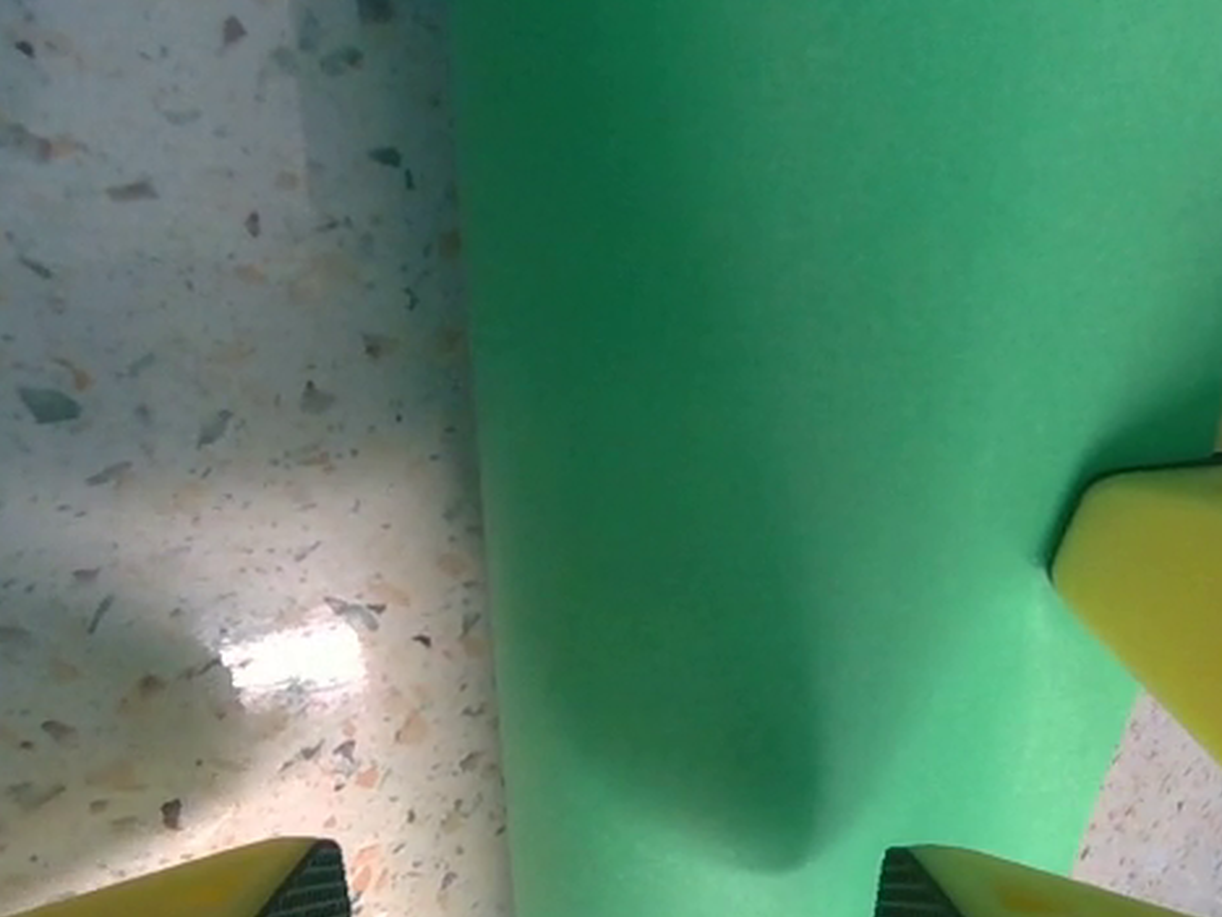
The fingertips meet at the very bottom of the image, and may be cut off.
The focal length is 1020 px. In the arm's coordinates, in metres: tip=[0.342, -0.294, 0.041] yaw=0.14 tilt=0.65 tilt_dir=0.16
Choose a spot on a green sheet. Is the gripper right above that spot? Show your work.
Green sheet: at (873, 194)
Spot straight below the gripper: (499, 771)
Error right in the picture: about 0.027 m
Error up in the picture: about 0.059 m
Picture right, in the arm's axes = (cos(yaw), sin(yaw)) = (cos(0.14), sin(0.14)) = (0.990, 0.140)
Picture up, in the arm's axes = (-sin(yaw), cos(yaw)) = (-0.140, 0.990)
Move = error right * picture right + error up * picture up = 0.027 * (0.990, 0.140) + 0.059 * (-0.140, 0.990) = (0.018, 0.062) m
Target = tip + move = (0.342, -0.294) + (0.018, 0.062) = (0.360, -0.232) m
Length of the move = sqrt(0.018^2 + 0.062^2) = 0.065 m
Lined up (within 0.02 m)? 0.065 >= 0.02, so no
